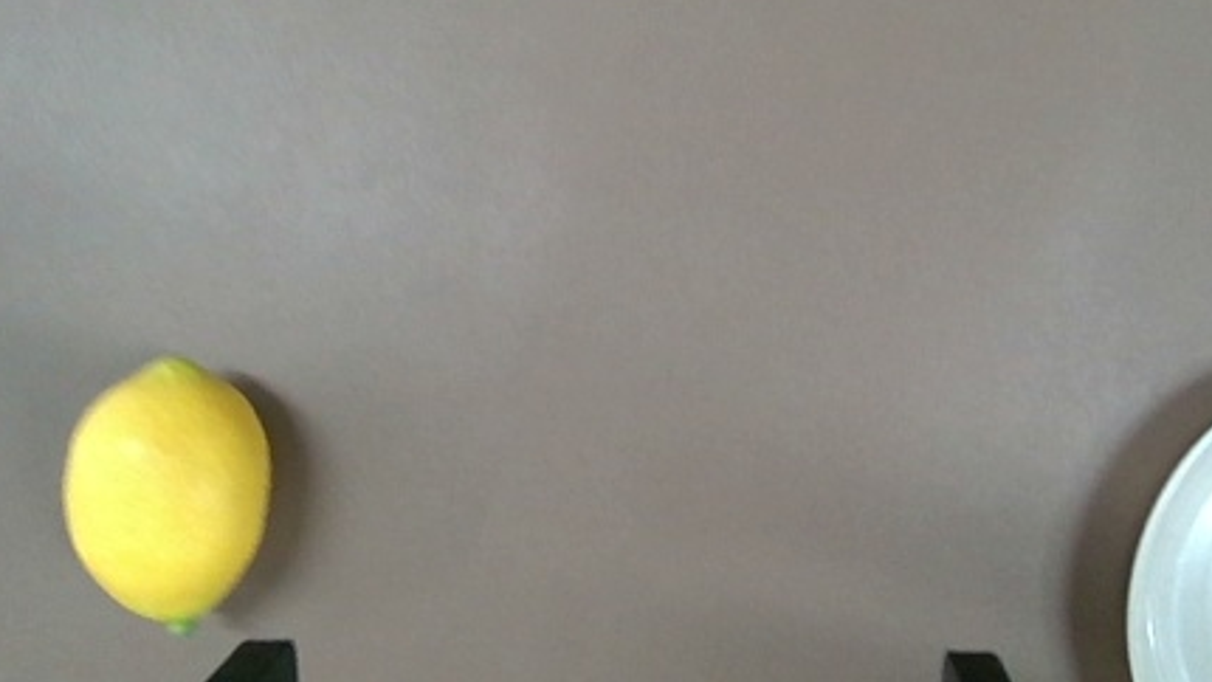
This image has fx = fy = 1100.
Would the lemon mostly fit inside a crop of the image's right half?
no
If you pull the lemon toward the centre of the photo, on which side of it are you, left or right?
right
